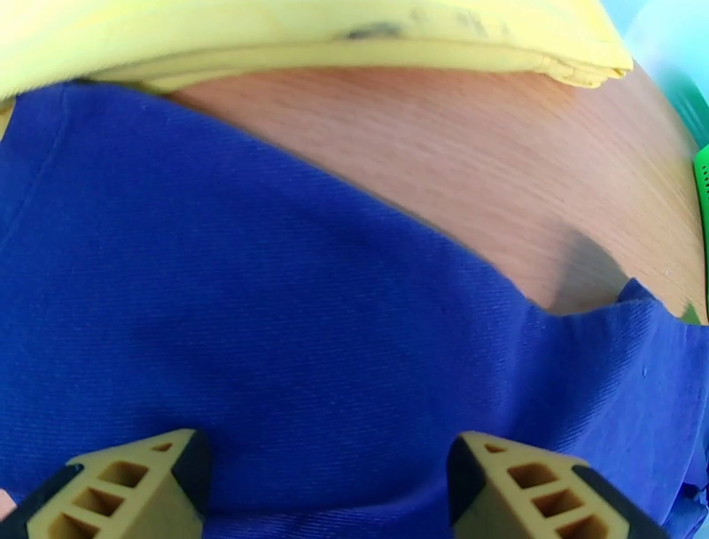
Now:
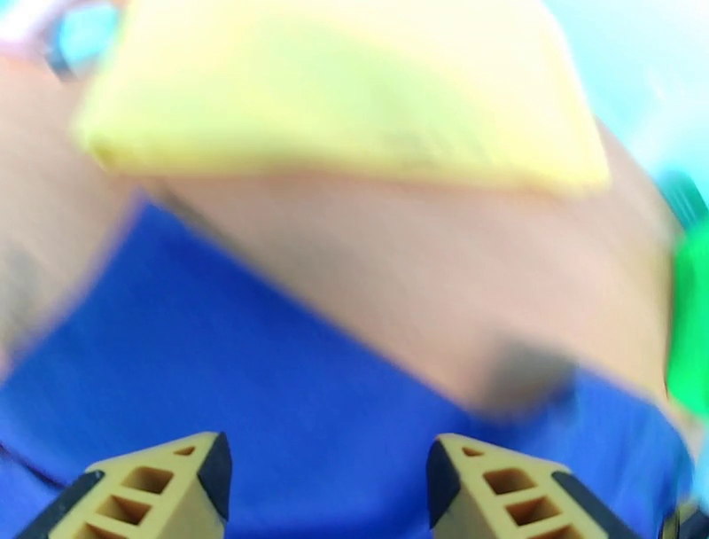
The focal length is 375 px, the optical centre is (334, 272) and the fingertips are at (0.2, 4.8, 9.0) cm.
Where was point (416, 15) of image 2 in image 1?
out of view
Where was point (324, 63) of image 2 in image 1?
out of view
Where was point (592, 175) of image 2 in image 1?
[614, 58]
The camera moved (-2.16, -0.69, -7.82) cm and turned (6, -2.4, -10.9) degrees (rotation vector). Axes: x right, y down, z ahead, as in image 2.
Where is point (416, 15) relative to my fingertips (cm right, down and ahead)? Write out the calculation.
Same point in image 1: out of view, so can't triangulate
Estimated depth ≈ 20.1 cm
Right of the camera ≈ 5.6 cm
Down from the camera ≈ -17.4 cm
Offset = (right, down, depth) − fingertips = (5.6, -17.4, 20.1) − (0.2, 4.8, 9.0) = (5.4, -22.2, 11.1) cm
Between the fingers? no
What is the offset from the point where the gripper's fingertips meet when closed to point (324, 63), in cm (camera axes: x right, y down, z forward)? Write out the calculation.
Same point in image 1: out of view, so can't triangulate
Estimated depth ≈ 18.0 cm
Right of the camera ≈ -0.5 cm
Down from the camera ≈ -11.4 cm
Offset = (right, down, depth) − fingertips = (-0.5, -11.4, 18.0) − (0.2, 4.8, 9.0) = (-0.7, -16.2, 9.0) cm
Between the fingers? no
